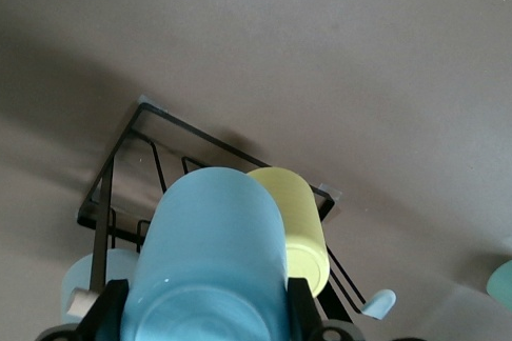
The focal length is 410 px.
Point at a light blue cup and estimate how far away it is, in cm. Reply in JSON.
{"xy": [205, 324], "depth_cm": 12.8}
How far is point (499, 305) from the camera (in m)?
0.619
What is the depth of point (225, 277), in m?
0.128
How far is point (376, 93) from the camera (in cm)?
40.4
